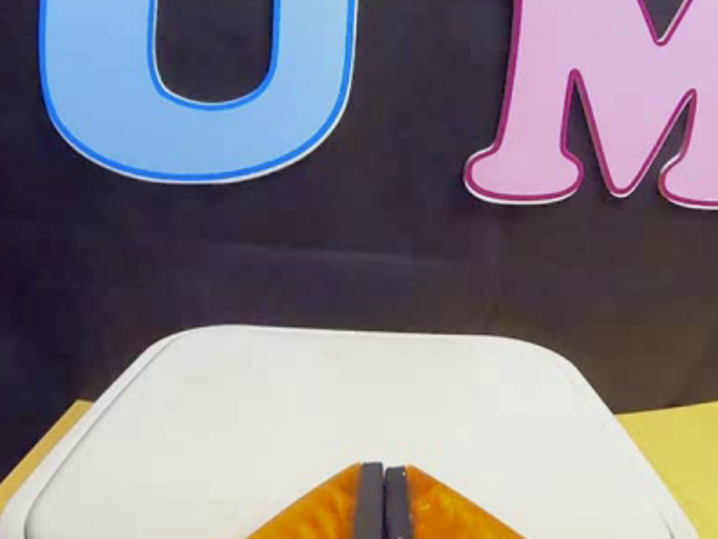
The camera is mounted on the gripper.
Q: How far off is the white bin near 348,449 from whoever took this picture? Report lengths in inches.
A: 7.9 in
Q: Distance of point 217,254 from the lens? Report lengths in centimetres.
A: 51.7 cm
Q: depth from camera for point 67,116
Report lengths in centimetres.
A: 43.6 cm
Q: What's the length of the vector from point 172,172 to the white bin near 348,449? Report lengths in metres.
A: 0.354 m
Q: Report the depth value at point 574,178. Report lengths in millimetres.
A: 514 mm
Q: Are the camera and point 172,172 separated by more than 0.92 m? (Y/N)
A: N
